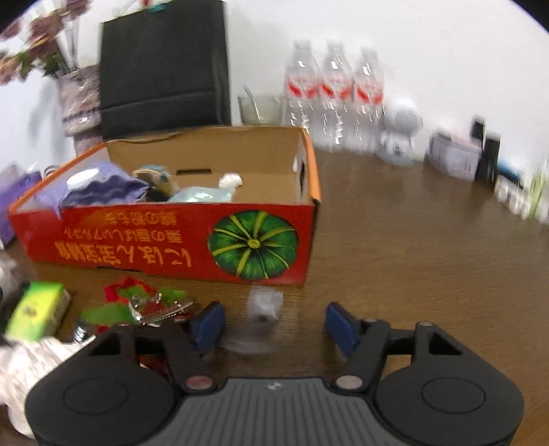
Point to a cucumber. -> no cucumber in view
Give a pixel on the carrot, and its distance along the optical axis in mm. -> can't see any carrot
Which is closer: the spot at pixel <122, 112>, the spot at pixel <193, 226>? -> the spot at pixel <193, 226>
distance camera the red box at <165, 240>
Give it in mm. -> about 168 millimetres
